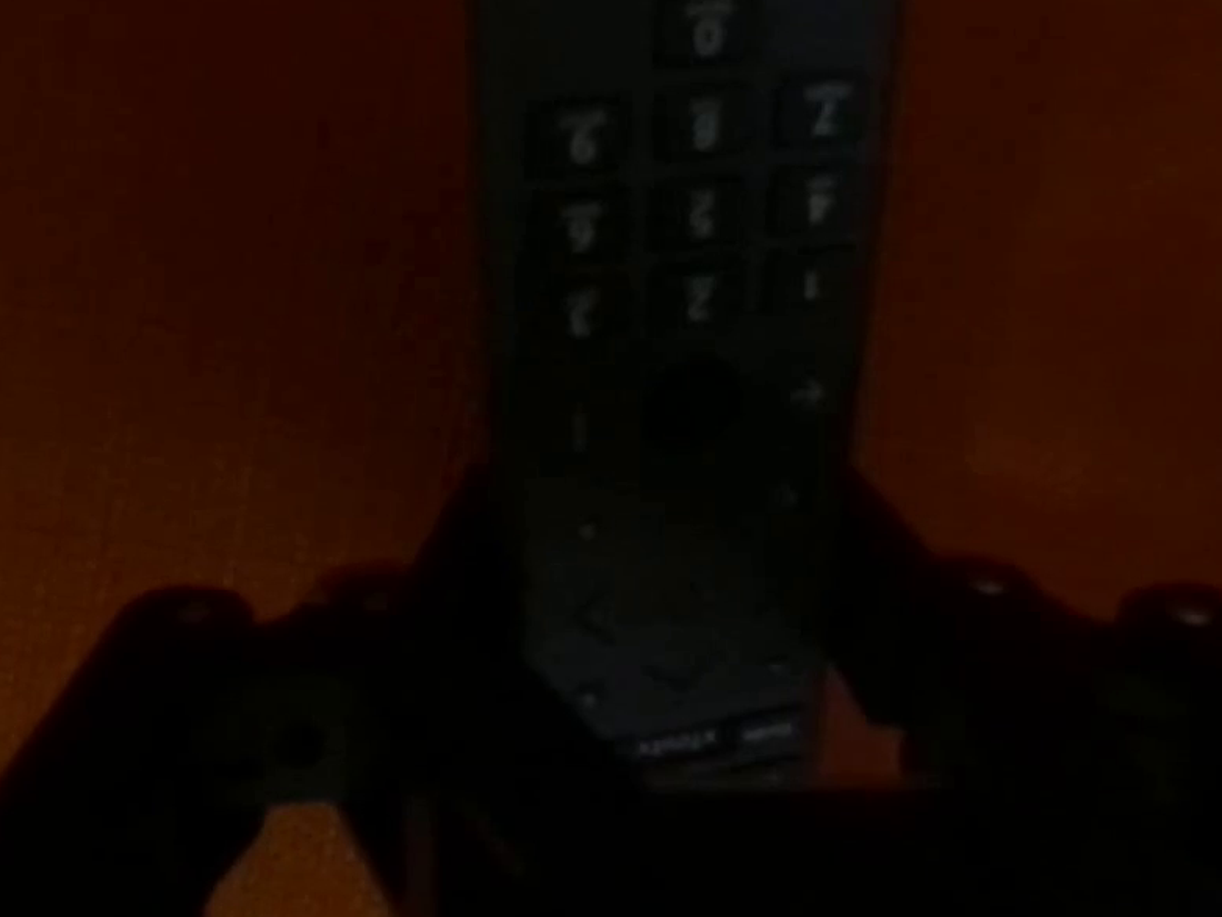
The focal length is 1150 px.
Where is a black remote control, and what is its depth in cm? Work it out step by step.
Pixel: (698, 252)
Edges: (485, 302), (864, 302)
Size in the image = 864 - 485 = 379 px
Physical size ≈ 4.4 cm
Depth = focal length · physical size / size in the image = 1150 · 4.4 / 379 = 13.4 cm
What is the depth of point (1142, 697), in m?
0.113
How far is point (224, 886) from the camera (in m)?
0.113
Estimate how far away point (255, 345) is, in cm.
18.5
